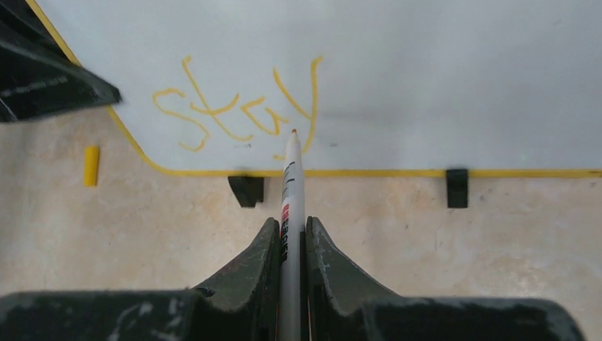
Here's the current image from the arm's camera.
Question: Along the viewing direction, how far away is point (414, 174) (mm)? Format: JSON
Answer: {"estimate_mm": 232}

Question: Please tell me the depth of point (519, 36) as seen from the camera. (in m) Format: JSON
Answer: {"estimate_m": 0.168}

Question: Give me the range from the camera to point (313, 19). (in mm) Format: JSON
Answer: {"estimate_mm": 185}

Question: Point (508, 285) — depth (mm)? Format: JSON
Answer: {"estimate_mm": 220}

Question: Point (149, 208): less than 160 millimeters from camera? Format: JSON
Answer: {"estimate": false}

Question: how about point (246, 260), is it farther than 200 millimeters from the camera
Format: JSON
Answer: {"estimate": false}

